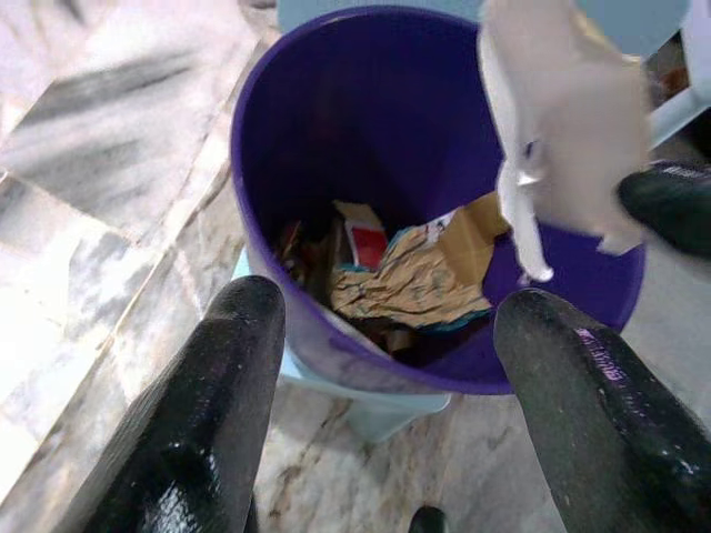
From the camera's viewpoint, the closer of point (57,380) and point (596,368) is point (596,368).
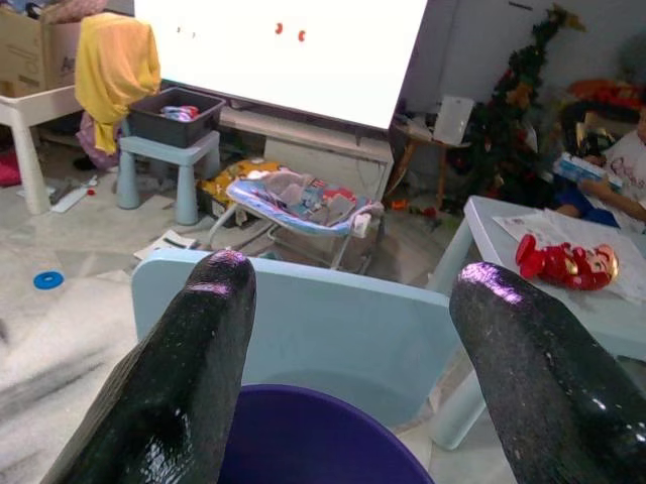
From the camera's viewpoint, the closer of point (197,304) and point (27,357) is point (197,304).
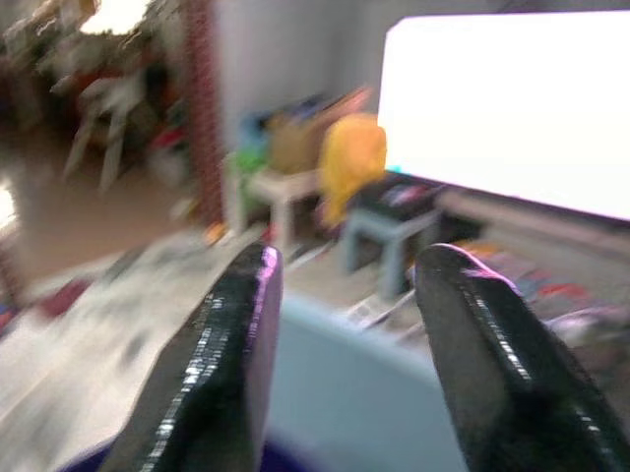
From the camera's viewpoint, the closer of point (510,296) and point (361,348) is point (510,296).
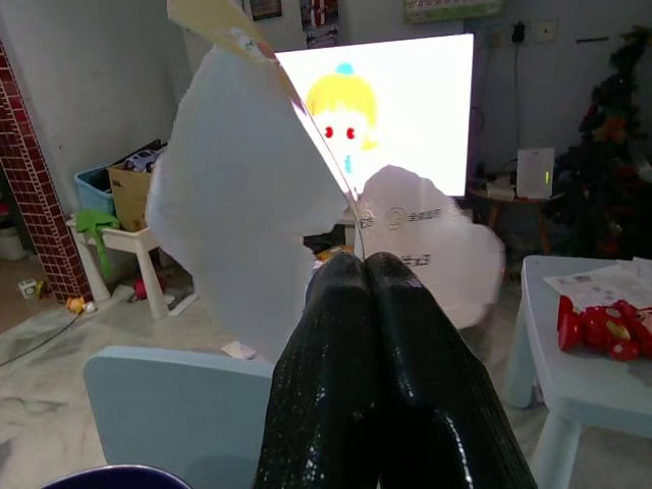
From the camera's viewpoint, the closer of point (548,270) and point (349,299) is point (349,299).
